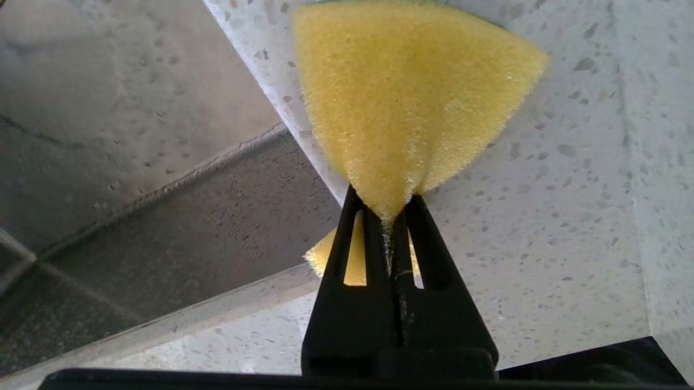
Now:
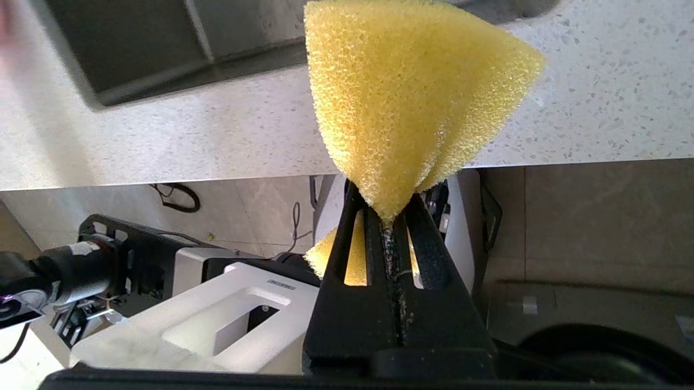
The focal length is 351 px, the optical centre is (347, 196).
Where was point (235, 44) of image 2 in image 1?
[48, 240]
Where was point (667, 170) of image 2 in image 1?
hidden
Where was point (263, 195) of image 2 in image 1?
hidden
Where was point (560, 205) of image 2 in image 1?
hidden
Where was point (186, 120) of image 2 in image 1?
out of view
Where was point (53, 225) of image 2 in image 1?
out of view
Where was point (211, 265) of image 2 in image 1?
out of view
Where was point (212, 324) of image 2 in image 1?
out of view
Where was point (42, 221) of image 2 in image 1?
out of view
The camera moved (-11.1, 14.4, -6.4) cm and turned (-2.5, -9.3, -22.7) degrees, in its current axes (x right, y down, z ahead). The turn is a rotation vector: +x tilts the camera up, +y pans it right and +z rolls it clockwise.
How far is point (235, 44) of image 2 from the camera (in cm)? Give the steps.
Match in image 1: (48, 240)
Lens distortion: small
Corrected for the turn = (48, 240) rotated by (2.5, 9.3, 22.7) degrees = (142, 126)
Disparity in x = 142 - 235 = -93 px
Pixels from centre = 142 - 347 = -205 px
Depth = (focal length · move right - pixels from centre · move ahead) / disparity = (351 · (-11.1) - (-205) · (-6.4)) / (-93) = (-3896.1 - 1312) / (-93) = -5208.1 / (-93) = 56.0 cm
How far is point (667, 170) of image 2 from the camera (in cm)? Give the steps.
Match in image 1: hidden, so can't triangulate
Estimated depth ≈ 97.4 cm
